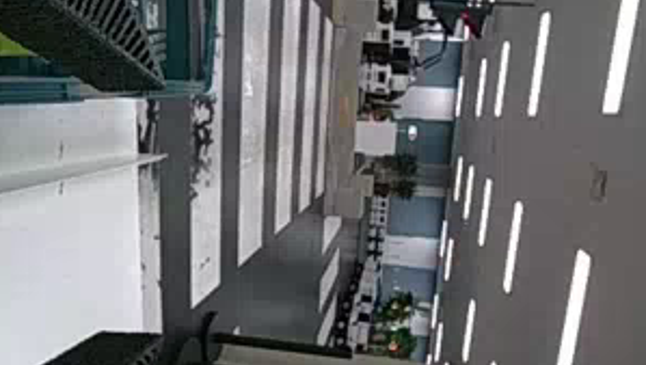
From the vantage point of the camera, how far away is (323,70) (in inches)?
227.92

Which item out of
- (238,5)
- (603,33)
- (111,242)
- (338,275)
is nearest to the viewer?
(111,242)

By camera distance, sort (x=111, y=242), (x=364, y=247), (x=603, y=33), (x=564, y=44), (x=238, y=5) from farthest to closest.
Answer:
(x=364, y=247) → (x=564, y=44) → (x=603, y=33) → (x=238, y=5) → (x=111, y=242)

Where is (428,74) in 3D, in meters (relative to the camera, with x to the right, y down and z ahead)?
(2.840, -2.877, 12.695)

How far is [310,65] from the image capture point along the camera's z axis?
198.81 inches

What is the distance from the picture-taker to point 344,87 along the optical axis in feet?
23.39

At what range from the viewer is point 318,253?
6567 mm

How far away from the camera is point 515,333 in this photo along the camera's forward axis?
5611mm

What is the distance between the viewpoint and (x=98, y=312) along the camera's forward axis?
1.808 ft

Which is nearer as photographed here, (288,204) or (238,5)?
(238,5)

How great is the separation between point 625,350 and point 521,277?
8.674ft

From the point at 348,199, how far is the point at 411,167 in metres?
6.29

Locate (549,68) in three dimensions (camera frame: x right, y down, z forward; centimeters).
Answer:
(267.7, -134.7, 554.9)

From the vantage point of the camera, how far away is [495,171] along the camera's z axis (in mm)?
7921

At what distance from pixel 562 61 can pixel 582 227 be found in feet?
6.74

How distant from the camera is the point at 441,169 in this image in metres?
12.57

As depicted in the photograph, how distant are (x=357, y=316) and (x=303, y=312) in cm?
406.1

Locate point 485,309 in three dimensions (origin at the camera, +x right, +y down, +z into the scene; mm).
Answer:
(2643, 2086, 7467)

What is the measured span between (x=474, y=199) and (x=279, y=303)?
240.56 inches

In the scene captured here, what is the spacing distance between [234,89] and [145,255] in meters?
1.30

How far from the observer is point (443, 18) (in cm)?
612.9

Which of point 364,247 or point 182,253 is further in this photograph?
point 364,247
